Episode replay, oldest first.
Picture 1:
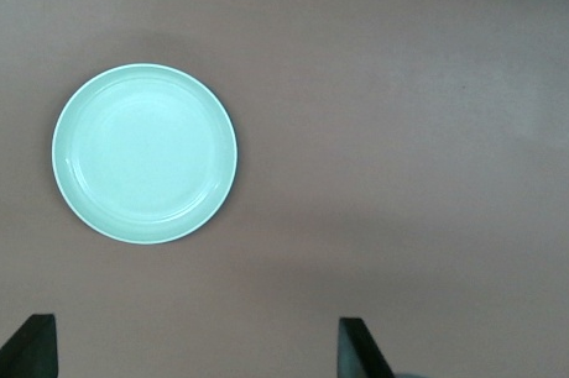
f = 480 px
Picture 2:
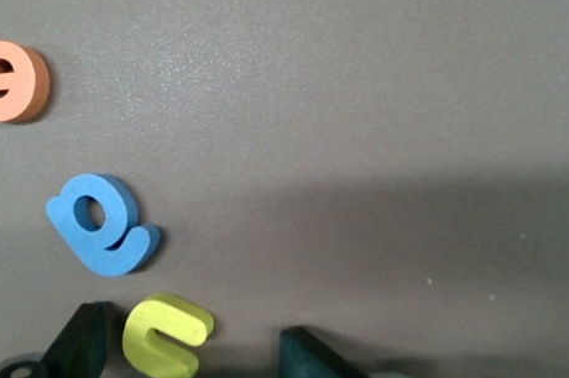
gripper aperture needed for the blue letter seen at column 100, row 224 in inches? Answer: Approx. 1.3 inches.
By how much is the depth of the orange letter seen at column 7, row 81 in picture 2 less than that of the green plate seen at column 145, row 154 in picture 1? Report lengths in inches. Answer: 15.4 inches.
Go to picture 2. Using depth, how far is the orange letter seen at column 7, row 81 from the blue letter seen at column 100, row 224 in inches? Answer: Approx. 2.1 inches.
